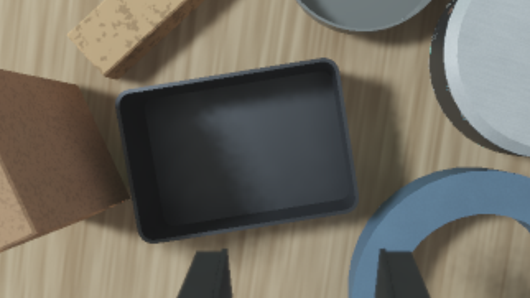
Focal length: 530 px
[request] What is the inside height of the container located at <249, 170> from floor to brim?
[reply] 3.2cm
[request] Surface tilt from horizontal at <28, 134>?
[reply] 90 degrees
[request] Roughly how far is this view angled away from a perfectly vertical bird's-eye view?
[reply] 5 degrees
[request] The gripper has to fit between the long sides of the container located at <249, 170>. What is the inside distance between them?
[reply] 5.9cm
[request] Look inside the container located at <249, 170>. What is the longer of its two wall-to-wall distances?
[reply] 8.7cm
